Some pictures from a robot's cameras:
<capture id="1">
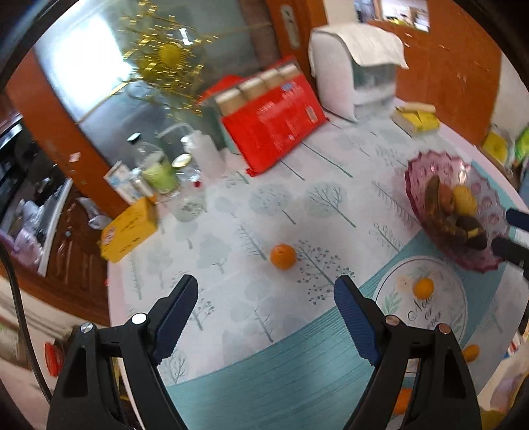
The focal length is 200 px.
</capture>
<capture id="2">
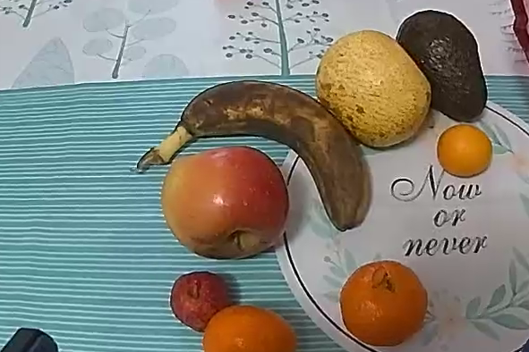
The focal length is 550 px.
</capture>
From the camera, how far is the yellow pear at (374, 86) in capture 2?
The camera is 12.1 inches from the yellow pear at (374, 86) in capture 2.

